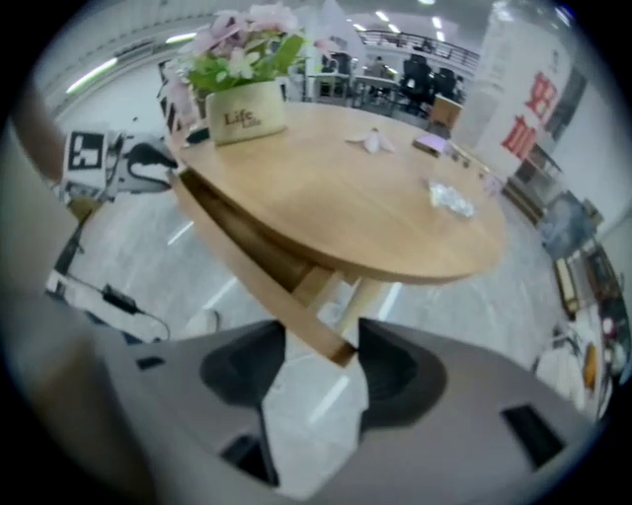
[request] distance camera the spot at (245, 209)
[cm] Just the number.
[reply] 10
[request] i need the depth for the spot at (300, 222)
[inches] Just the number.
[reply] 4
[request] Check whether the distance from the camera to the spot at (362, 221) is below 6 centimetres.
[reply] Nope.
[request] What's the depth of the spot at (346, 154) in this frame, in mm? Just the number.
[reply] 153
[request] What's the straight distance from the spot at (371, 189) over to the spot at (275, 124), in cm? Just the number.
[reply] 19
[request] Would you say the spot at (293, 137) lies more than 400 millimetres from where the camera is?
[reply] Nope.
